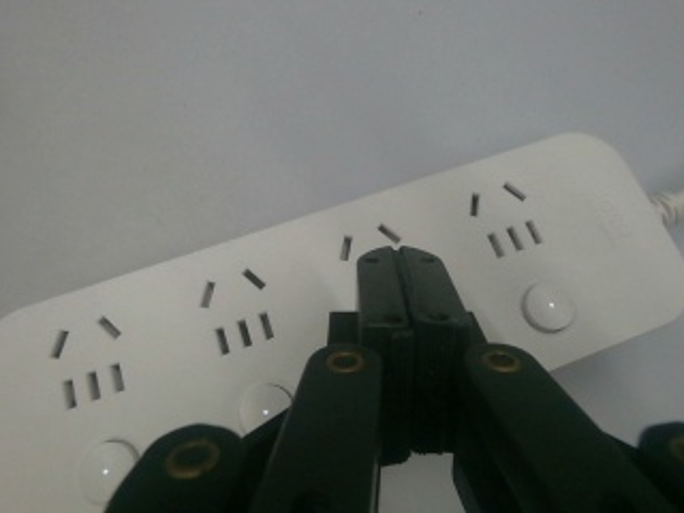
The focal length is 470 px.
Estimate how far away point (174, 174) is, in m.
0.18
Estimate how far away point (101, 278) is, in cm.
16.8
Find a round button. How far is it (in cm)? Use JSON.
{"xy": [548, 306], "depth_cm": 13.2}
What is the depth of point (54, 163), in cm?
18.3
